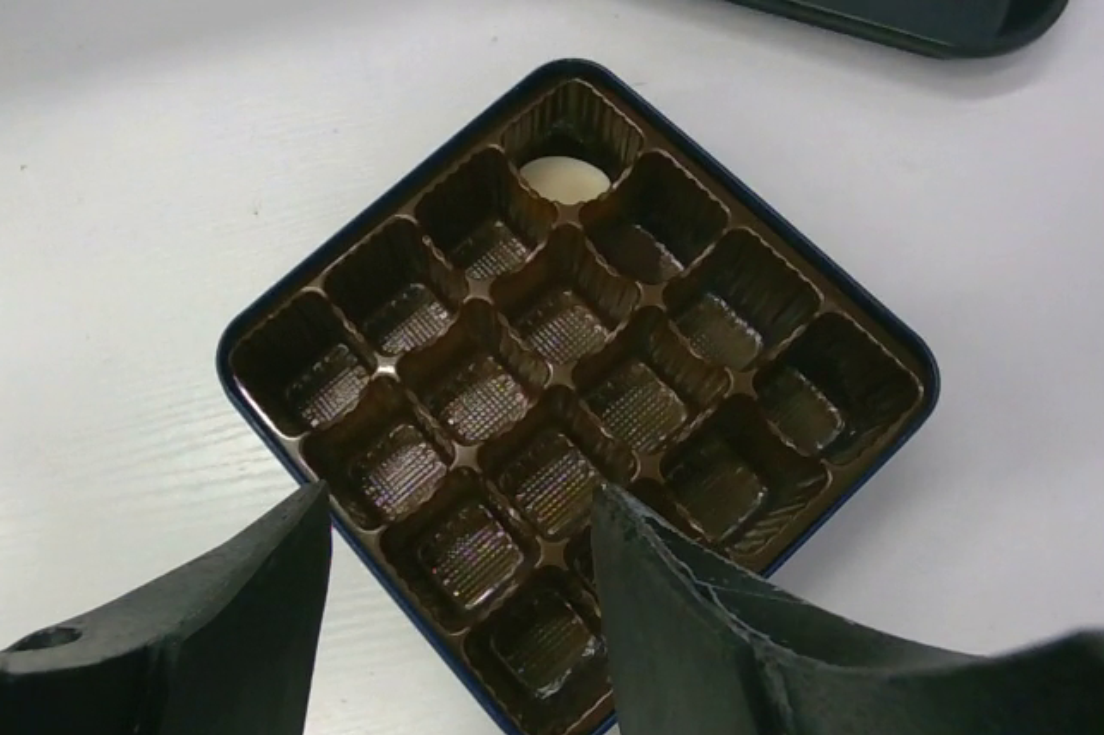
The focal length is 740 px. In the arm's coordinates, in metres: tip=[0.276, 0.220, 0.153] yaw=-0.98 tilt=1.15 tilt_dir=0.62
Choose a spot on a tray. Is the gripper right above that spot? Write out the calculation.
Tray: at (517, 347)
Where the gripper would land: (486, 554)
Error right in the image: about 0.013 m
Error up in the image: about 0.072 m
Image right, in the arm's axes = (cos(yaw), sin(yaw)) = (cos(-0.98), sin(-0.98)) = (0.557, -0.830)
Image up, in the arm's axes = (-sin(yaw), cos(yaw)) = (0.830, 0.557)
Move = error right * image right + error up * image up = 0.013 * (0.557, -0.830) + 0.072 * (0.830, 0.557) = (0.067, 0.029) m
New position = tip + move = (0.276, 0.220) + (0.067, 0.029) = (0.343, 0.249) m
Distance to move = sqrt(0.067^2 + 0.029^2) = 0.073 m
Lined up (within 0.02 m)? 0.073 >= 0.02, so no
